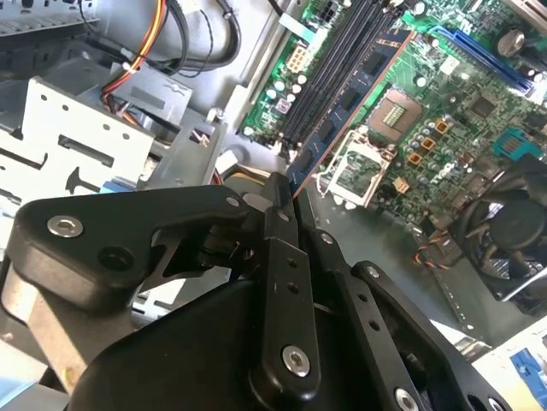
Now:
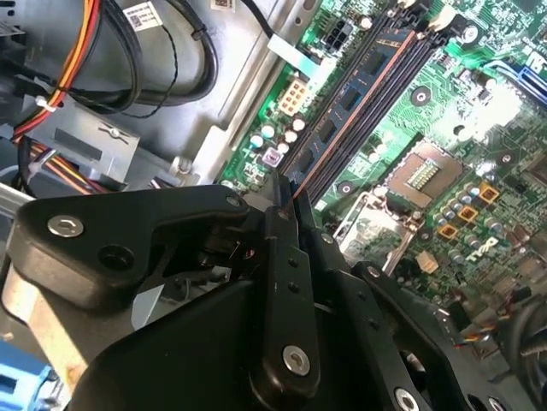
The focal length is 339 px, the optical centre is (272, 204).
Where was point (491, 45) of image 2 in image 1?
[434, 15]
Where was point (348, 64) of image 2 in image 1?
[335, 33]
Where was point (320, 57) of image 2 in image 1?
[316, 28]
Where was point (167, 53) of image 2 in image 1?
[204, 30]
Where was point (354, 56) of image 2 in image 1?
[339, 27]
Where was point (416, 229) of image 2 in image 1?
[391, 158]
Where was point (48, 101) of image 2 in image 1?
[131, 66]
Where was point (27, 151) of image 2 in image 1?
[113, 103]
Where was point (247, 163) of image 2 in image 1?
[263, 113]
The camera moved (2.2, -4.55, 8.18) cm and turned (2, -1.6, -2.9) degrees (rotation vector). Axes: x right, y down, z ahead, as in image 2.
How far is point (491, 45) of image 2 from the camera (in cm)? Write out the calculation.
Same point in image 1: (434, 15)
Lens distortion: small
Corrected for the turn = (434, 15) rotated by (-2, 1.6, 2.9) degrees = (452, 36)
Disparity in x = 452 − 491 = -39 px
Pixels from centre = 452 − 272 = 180 px
Depth = (focal length × move right − pixels from centre × move ahead) ÷ disparity = (339 × 2.2 − 180 × 8.18) ÷ (-39) = (745.8 − 1472.4) ÷ (-39) = -726.6 ÷ (-39) = 18.6 cm
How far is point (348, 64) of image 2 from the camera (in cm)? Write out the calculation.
Same point in image 1: (335, 33)
Lens distortion: small
Corrected for the turn = (335, 33) rotated by (-2, 1.6, 2.9) degrees = (352, 50)
Disparity in y = 50 − 64 = -14 px
Pixels from centre = 50 − 204 = -154 px
Depth = (focal length × move down − pixels from centre × move ahead) ÷ disparity = (339 × (-4.55) − (-154) × 8.18) ÷ (-14) = (-1542.45 − (-1259.72)) ÷ (-14) = -282.73 ÷ (-14) = 20.2 cm
